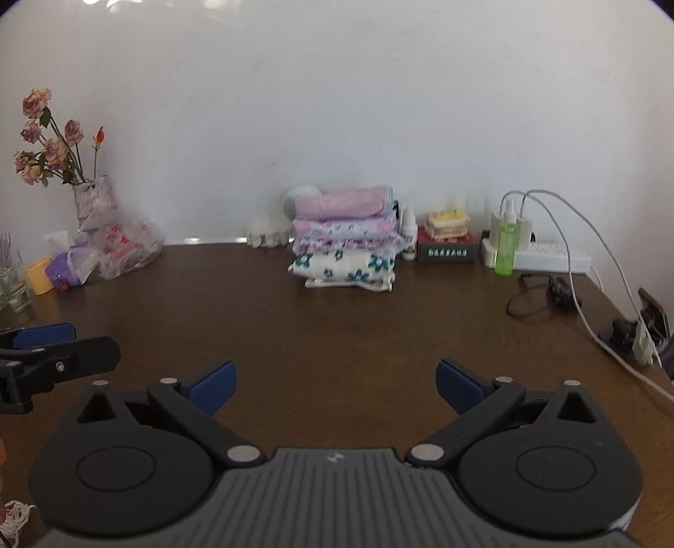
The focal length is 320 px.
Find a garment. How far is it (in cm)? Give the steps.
Pixel: (354, 202)
Edges: (295, 208), (392, 200)
Size in pixels = √((392 − 295)² + (208 − 200)²) = 97 px
True size ≈ 14.2 cm
Depth = focal length × true size / size in pixels = 320 × 14.2 / 97 = 46.8 cm
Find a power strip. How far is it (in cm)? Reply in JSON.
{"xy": [541, 257], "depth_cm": 45.7}
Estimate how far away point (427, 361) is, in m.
0.311
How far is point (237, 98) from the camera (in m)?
0.570
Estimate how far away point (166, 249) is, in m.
0.743
